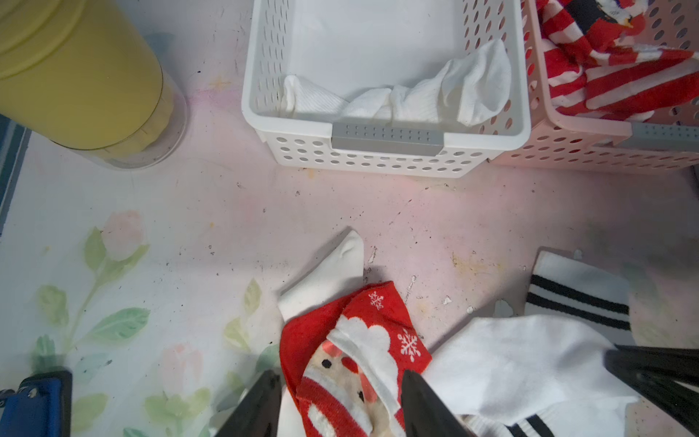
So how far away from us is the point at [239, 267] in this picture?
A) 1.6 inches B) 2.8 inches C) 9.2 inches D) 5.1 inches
C)
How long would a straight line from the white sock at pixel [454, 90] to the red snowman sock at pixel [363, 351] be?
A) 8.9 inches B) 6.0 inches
A)
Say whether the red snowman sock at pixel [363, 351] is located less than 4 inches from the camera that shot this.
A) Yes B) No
B)
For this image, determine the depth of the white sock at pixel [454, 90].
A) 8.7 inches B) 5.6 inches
A)
